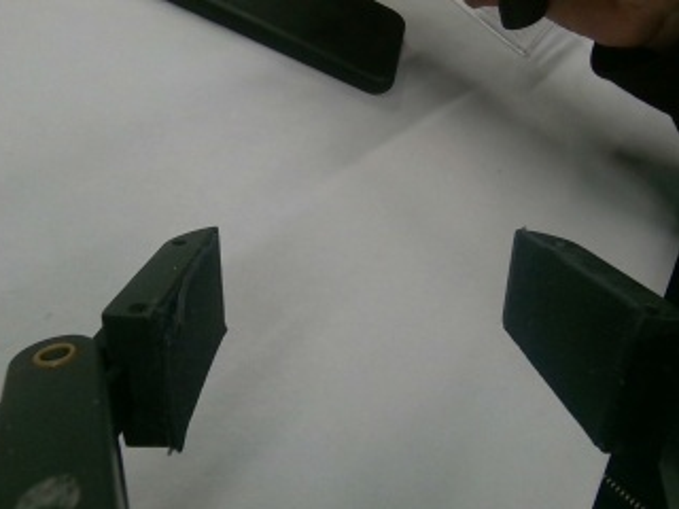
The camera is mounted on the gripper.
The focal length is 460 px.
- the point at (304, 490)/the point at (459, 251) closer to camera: the point at (304, 490)
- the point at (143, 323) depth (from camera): 6.6 cm
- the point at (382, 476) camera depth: 15.9 cm
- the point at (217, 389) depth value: 15.2 cm
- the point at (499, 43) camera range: 34.0 cm
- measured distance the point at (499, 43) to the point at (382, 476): 31.1 cm
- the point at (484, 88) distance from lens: 30.4 cm
